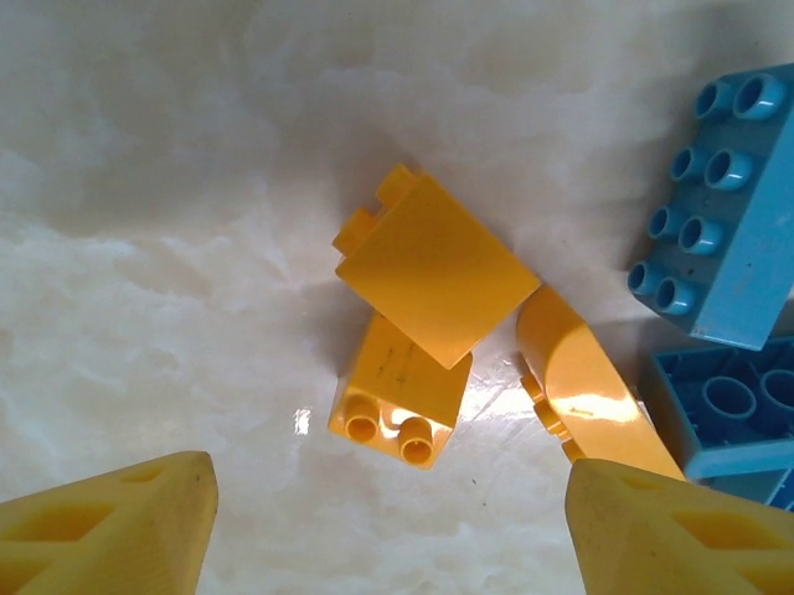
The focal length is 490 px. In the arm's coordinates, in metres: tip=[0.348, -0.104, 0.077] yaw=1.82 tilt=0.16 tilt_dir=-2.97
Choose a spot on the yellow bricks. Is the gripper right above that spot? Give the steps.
Yellow bricks: pixel (423, 267)
Spot straight below the gripper: (391, 388)
Offset right in the image ≈ 0.008 m
Offset up in the image ≈ 0.034 m
Image right, in the arm's axes = (cos(yaw), sin(yaw)) = (cos(1.82), sin(1.82)) = (-0.247, 0.969)
Image up, in the arm's axes = (-sin(yaw), cos(yaw)) = (-0.969, -0.247)
Move = offset right · image right + offset up · image up = 0.008 · (-0.247, 0.969) + 0.034 · (-0.969, -0.247) = (-0.035, -0.001) m
New position = tip + move = (0.348, -0.104) + (-0.035, -0.001) = (0.313, -0.105) m
Distance to move = √((-0.035)² + (-0.001)²) = 0.035 m
Lined up (within 0.02 m)? 0.035 ≥ 0.02, so no
